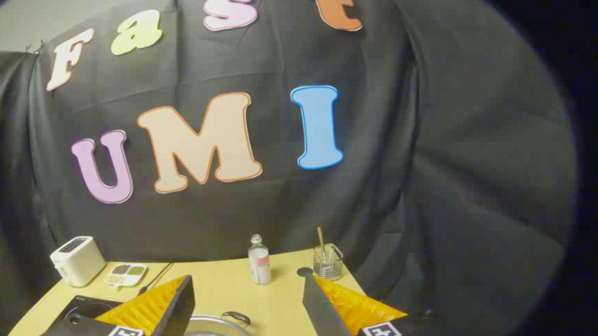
What distance is pixel x=270, y=261 from the camera at? I need it in cm.
around 72.9 cm
Estimate, in the real 3D scene, the distance from pixel x=172, y=58 to pixel x=73, y=158. I need it in cm.
around 58.4 cm
depth of pixel x=172, y=58
I need it in cm.
around 57.8 cm
Tell me the distance between the camera and pixel x=299, y=299. I need it in cm.
around 51.8 cm
